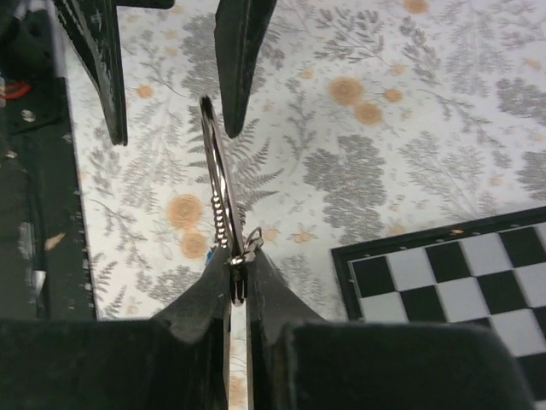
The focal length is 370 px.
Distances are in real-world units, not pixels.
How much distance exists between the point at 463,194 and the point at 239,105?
315 millimetres

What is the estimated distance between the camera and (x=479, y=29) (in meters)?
0.476

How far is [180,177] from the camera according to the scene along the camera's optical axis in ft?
1.375

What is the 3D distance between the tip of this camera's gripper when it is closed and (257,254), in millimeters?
20

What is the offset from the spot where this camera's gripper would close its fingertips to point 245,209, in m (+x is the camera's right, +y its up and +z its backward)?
(-0.018, 0.015, -0.255)

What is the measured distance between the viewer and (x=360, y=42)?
47.6 centimetres

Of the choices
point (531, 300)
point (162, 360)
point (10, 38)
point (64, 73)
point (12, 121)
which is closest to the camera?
point (162, 360)

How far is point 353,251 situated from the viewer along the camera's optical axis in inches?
14.37

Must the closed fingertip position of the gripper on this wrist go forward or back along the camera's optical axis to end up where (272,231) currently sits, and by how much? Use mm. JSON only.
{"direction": "forward", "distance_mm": 246}

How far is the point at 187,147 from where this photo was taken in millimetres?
432

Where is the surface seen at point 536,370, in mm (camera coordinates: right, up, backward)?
(221, -139, -327)

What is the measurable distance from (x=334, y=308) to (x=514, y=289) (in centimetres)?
16.1

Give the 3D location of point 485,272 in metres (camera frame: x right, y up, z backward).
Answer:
(0.194, -0.062, -0.355)

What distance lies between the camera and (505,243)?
0.365 m

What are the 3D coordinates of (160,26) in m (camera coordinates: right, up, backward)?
(-0.155, 0.246, -0.497)

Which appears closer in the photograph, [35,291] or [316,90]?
[35,291]

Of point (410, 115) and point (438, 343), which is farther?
point (410, 115)

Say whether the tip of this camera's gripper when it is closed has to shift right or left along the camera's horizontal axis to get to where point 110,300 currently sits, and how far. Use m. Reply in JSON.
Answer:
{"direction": "left", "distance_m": 0.158}

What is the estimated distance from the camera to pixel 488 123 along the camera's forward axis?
0.431 metres

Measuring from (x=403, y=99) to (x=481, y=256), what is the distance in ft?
0.644

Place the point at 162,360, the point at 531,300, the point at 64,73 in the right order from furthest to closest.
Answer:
the point at 64,73 > the point at 531,300 > the point at 162,360

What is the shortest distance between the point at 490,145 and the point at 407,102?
9.9cm

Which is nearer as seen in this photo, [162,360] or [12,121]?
[162,360]

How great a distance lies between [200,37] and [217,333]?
1.633 ft

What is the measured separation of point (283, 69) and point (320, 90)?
55 millimetres

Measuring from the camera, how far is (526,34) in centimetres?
47.1

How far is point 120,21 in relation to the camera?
503 mm
